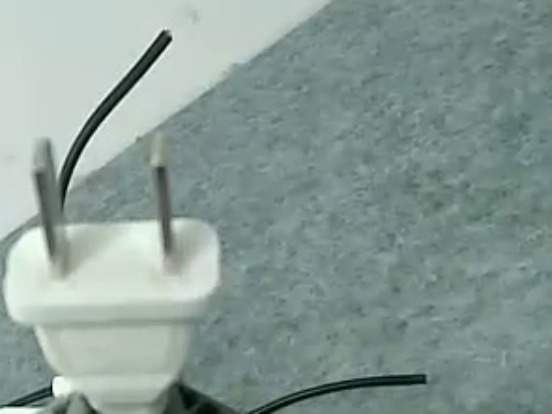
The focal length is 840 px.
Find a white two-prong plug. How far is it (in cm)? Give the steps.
Pixel: (113, 295)
Edge pixels: (5, 271), (191, 323)
Size in pixels = √((191 - 5)² + (323 - 271)²) = 193 px
Real size ≈ 2.2 cm
Depth = focal length × real size / size in pixels = 840 × 2.2 / 193 = 9.6 cm
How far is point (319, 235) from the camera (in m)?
0.402
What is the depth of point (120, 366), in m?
0.103
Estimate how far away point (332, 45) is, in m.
0.513
